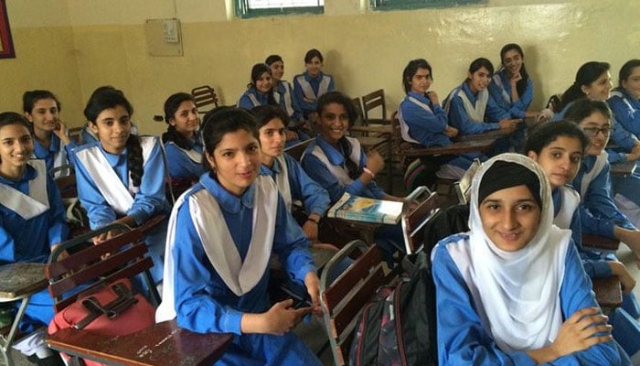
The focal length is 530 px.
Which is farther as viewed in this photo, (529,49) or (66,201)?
(529,49)

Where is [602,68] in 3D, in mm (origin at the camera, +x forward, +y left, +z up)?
(3787, -2033, 827)

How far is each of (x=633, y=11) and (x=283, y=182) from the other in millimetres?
3626

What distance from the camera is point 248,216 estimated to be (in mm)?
1762

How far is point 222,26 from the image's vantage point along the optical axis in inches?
240

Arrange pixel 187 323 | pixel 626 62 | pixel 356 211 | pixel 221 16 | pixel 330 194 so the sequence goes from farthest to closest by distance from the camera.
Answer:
pixel 221 16
pixel 626 62
pixel 330 194
pixel 356 211
pixel 187 323

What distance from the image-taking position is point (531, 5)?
4652 mm

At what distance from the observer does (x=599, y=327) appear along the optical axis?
133 centimetres

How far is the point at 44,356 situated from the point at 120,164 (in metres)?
0.96

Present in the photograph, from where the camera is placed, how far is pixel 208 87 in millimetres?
6121

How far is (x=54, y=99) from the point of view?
380 centimetres

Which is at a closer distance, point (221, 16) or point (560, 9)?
point (560, 9)

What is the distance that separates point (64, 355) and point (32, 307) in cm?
68

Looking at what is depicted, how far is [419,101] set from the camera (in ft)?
13.6

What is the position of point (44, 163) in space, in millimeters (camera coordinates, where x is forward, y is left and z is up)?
(2580, 1354, 97)

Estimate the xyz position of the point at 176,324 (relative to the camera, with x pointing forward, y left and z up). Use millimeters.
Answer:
(1532, 420, -412)

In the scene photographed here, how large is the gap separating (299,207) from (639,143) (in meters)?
2.49

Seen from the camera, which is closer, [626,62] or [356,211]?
[356,211]

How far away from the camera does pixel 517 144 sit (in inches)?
173

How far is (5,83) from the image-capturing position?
19.5 ft

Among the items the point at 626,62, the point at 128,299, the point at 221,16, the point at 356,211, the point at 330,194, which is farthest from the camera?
the point at 221,16

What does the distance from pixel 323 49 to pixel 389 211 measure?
3.68 m

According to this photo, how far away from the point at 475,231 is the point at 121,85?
6465mm
